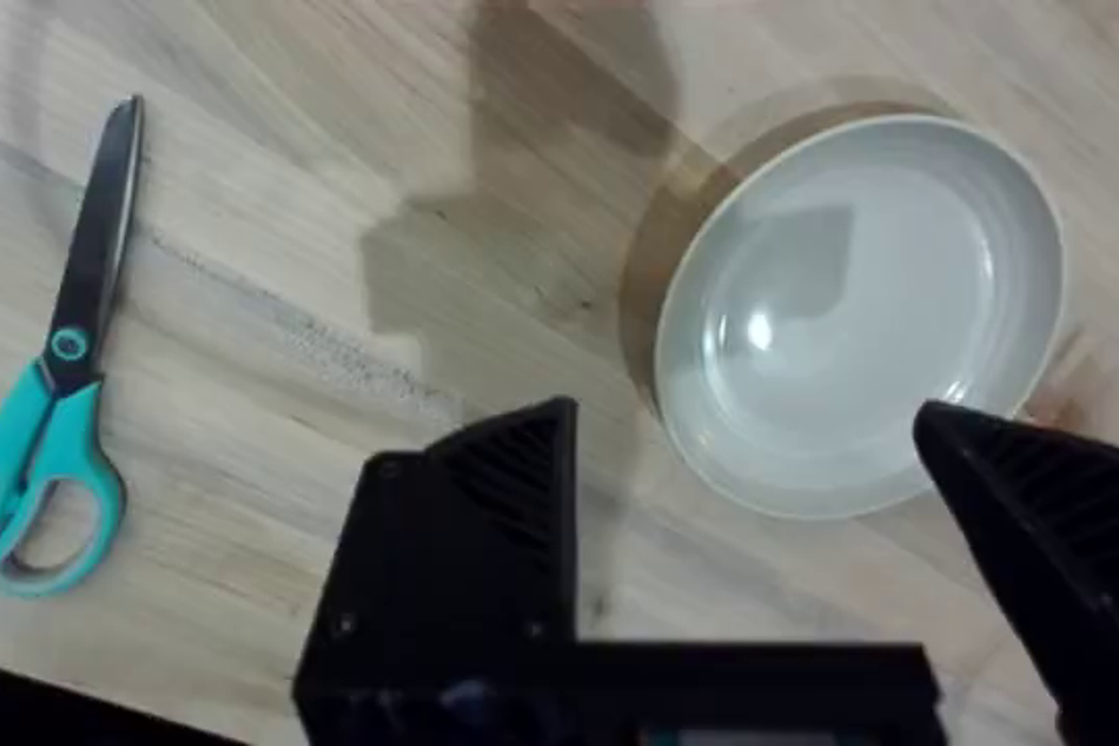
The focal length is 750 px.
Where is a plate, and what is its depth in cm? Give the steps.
Position in the image: (863, 311)
Endpoints: (686, 462), (1025, 170)
Apparent size = √((1025 − 686)² + (462 − 170)²) = 447 px
Actual size ≈ 18.4 cm
Distance = focal length × actual size ÷ apparent size = 750 × 18.4 ÷ 447 = 30.9 cm
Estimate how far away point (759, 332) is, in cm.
32.6
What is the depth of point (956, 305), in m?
0.337
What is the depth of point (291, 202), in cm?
27.3
